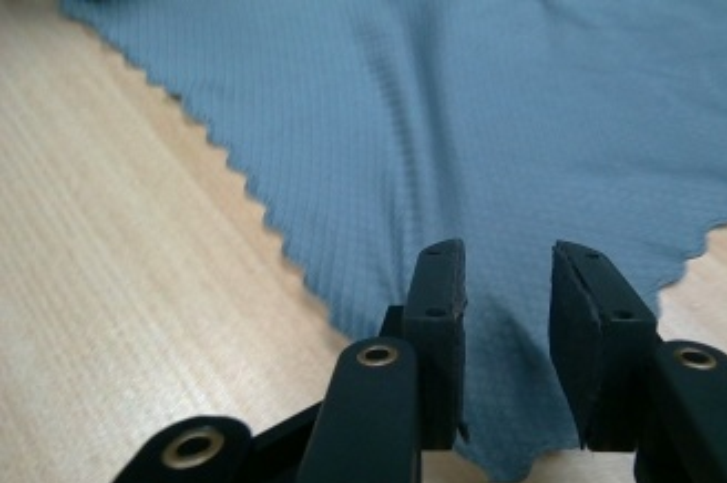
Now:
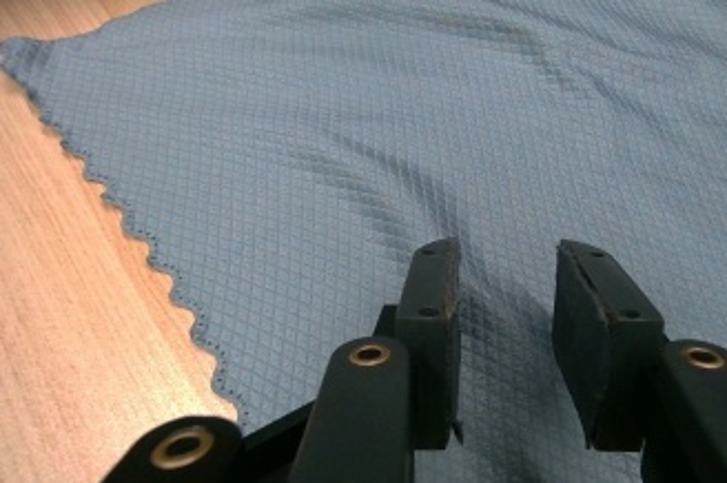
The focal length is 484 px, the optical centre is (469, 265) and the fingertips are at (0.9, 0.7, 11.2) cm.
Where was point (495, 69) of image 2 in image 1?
out of view
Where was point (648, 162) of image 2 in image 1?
[581, 57]
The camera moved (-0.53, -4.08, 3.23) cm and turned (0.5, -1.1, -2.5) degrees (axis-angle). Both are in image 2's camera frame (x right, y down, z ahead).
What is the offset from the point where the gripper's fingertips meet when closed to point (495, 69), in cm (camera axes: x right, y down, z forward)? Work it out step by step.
Same point in image 1: out of view, so can't triangulate
Estimated depth ≈ 15.8 cm
Right of the camera = (x - centre x) · depth / focal length = (495 - 469) · 15.8 / 484 = 0.8 cm
Down from the camera = (y - centre y) · depth / focal length = (69 - 265) · 15.8 / 484 = -6.4 cm
Offset = (right, down, depth) - fingertips = (0.8, -6.4, 15.8) - (0.9, 0.7, 11.2) = (-0.1, -7.1, 4.6) cm
Is that point where the fingertips would close? no
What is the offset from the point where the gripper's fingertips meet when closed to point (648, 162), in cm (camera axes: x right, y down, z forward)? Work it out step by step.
Same point in image 1: (581, 57)
Lens distortion: small
With the camera's turn undone = (581, 57) rotated by (-0.5, 1.1, 2.5) degrees = (599, 66)
Shift in y = 66 - 162 = -96 px
Pixels from centre = 66 - 265 = -199 px
Depth = (focal length · move down - pixels from centre · move ahead) / shift = (484 · (-4.08) - (-199) · 3.23) / (-96) = (-1974.72 - (-642.77)) / (-96) = -1331.95 / (-96) = 13.9 cm
Right of the camera = (x - centre x) · depth / focal length = (648 - 469) · 13.9 / 484 = 5.1 cm
Down from the camera = (y - centre y) · depth / focal length = (162 - 265) · 13.9 / 484 = -3.0 cm
Offset = (right, down, depth) - fingertips = (5.1, -3.0, 13.9) - (0.9, 0.7, 11.2) = (4.2, -3.7, 2.7) cm
Is that point where the fingertips would close? no
